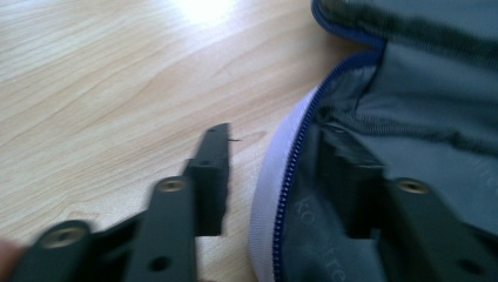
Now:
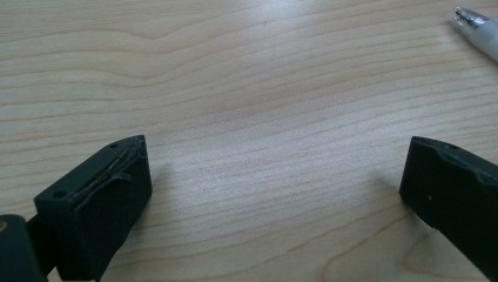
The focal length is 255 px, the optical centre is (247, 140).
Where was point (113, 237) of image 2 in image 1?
on the gripper
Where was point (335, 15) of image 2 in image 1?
out of view
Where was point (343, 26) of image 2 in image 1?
out of view
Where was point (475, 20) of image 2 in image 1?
out of view
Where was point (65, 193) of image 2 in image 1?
on the gripper
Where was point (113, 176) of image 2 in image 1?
on the gripper
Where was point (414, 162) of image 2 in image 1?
on the gripper
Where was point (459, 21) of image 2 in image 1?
out of view
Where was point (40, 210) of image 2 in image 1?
on the gripper
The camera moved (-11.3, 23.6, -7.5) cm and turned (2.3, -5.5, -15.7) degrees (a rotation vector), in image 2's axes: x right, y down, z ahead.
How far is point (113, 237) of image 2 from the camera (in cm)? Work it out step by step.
In image 1: it moves with the camera, so can't triangulate
Depth by eye ≈ 6.6 cm
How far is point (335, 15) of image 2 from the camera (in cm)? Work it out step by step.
In image 1: out of view, so can't triangulate
Depth by eye ≈ 13.2 cm
